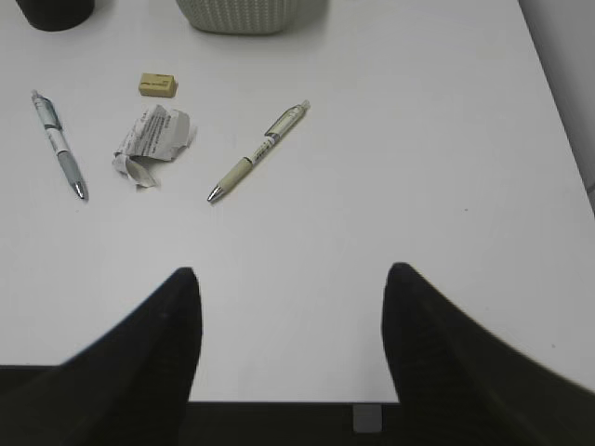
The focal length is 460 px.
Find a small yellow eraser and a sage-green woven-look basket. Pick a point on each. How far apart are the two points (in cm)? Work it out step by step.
Small yellow eraser: pixel (160, 85), depth ≈ 45.8 cm
Sage-green woven-look basket: pixel (214, 16), depth ≈ 48.1 cm
Offset across the image ≈ 9.3 cm
Depth offset = 48.1 - 45.8 = 2.3 cm
Total distance = sqrt(offset across the image^2 + depth offset^2) = sqrt(9.3^2 + 2.3^2) = 9.6 cm
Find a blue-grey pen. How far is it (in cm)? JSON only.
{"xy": [44, 107], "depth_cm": 44.5}
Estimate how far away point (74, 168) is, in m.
0.412
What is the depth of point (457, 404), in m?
0.075
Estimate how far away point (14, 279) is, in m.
0.370
